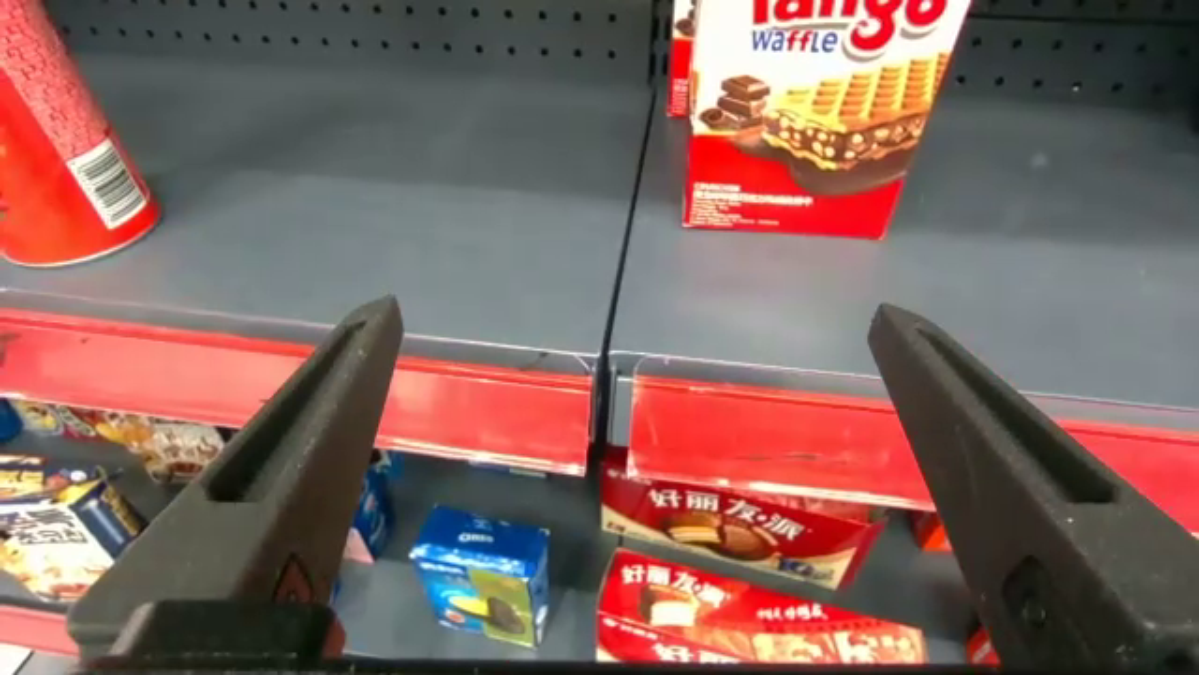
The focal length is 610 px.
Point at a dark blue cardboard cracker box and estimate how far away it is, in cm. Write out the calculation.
Location: (480, 555)
Opposite edges: (413, 559), (548, 590)
Size in pixels = sqrt((548 - 413)**2 + (590 - 559)**2) = 139 px
Actual size ~ 11.6 cm
Distance = focal length * actual size / size in pixels = 610 * 11.6 / 139 = 50.9 cm
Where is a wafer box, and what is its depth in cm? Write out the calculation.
Location: (817, 72)
Opposite edges: (693, 107), (929, 120)
Size in pixels = sqrt((929 - 693)**2 + (120 - 107)**2) = 236 px
Actual size ~ 10.4 cm
Distance = focal length * actual size / size in pixels = 610 * 10.4 / 236 = 26.9 cm
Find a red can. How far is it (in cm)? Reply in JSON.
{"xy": [81, 207], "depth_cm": 27.6}
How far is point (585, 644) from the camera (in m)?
0.563
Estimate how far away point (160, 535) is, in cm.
6.8
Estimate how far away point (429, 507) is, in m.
0.656
